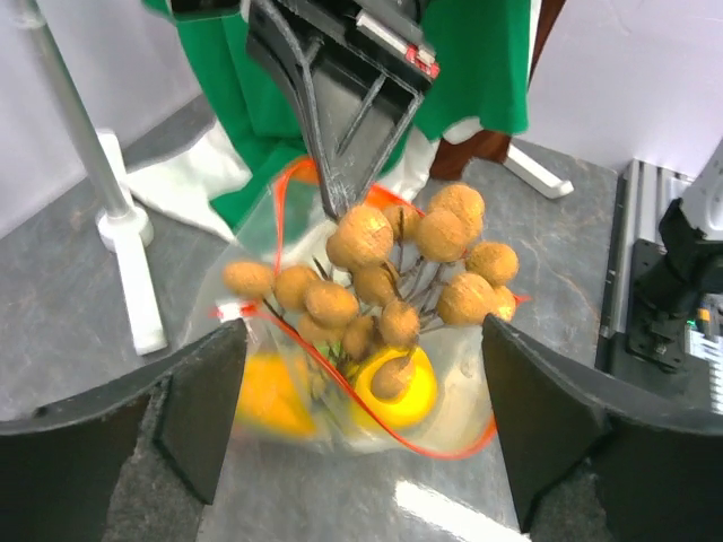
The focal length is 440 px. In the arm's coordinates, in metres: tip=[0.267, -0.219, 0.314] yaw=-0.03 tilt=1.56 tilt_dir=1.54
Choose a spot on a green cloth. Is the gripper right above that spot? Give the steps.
Green cloth: at (478, 38)
Going straight down, the gripper lands at: (343, 511)
Gap right in the picture ≈ 0.092 m
Gap up in the picture ≈ 0.283 m
Picture right, in the arm's axes = (cos(yaw), sin(yaw)) = (cos(-0.03), sin(-0.03)) = (1.000, -0.030)
Picture up, in the arm's axes = (-sin(yaw), cos(yaw)) = (0.030, 1.000)
Move = gap right × picture right + gap up × picture up = 0.092 × (1.000, -0.030) + 0.283 × (0.030, 1.000) = (0.100, 0.280) m
Target = tip + move = (0.267, -0.219) + (0.100, 0.280) = (0.367, 0.061) m
Distance to move = √(0.100² + 0.280²) = 0.297 m
Lined up (within 0.02 m)? 0.297 ≥ 0.02, so no
